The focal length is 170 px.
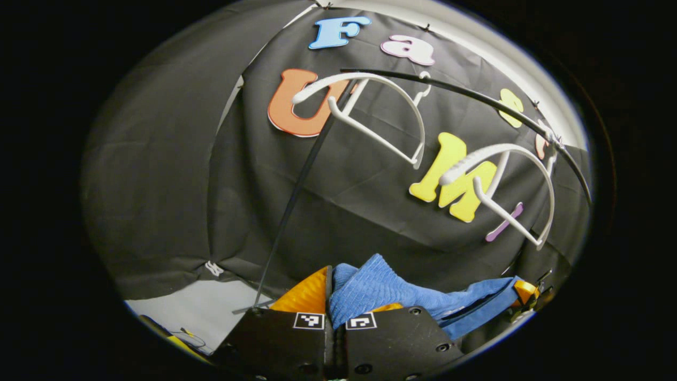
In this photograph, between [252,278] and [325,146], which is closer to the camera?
[325,146]

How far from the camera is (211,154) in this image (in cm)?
56.8

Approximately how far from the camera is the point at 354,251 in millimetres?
603

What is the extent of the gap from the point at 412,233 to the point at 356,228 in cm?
20.6

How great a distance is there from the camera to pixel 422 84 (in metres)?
0.452

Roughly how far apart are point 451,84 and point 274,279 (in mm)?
1058

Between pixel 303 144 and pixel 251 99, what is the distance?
30.9 cm

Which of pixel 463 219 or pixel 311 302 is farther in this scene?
pixel 463 219

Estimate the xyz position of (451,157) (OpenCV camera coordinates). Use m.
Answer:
(0.379, -0.126, 0.471)

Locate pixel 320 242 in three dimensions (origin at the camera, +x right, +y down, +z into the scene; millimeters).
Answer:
(-67, 222, 617)

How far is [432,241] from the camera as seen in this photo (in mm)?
554

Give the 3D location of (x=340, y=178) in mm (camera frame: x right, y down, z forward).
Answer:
(5, -44, 544)

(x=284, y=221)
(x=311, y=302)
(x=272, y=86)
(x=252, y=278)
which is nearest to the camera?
(x=311, y=302)

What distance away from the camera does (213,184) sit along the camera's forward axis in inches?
23.69

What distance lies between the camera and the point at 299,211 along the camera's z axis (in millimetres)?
591

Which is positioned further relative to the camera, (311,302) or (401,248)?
(401,248)

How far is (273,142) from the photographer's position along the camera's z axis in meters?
0.549

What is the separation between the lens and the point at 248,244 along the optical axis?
751mm

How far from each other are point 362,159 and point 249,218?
1.841 feet

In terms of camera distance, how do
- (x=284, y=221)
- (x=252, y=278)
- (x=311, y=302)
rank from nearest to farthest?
(x=311, y=302)
(x=284, y=221)
(x=252, y=278)

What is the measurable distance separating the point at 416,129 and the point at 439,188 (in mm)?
238

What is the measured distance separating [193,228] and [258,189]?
1.401 ft

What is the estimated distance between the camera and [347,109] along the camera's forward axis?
0.144m
